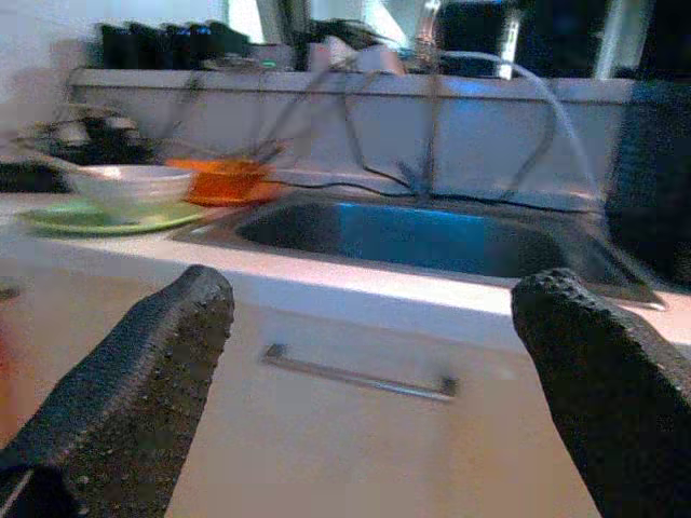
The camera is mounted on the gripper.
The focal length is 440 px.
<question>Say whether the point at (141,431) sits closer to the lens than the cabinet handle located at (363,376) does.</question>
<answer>Yep</answer>
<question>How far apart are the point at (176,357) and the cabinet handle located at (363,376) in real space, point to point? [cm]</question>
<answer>That's roughly 37.6 centimeters.</answer>
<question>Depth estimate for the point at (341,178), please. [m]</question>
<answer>About 0.933 meters from the camera.</answer>
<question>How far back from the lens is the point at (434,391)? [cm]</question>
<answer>41.3 centimeters from the camera.</answer>
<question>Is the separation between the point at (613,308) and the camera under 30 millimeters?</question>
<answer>Nope</answer>
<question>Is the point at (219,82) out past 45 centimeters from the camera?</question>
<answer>Yep</answer>
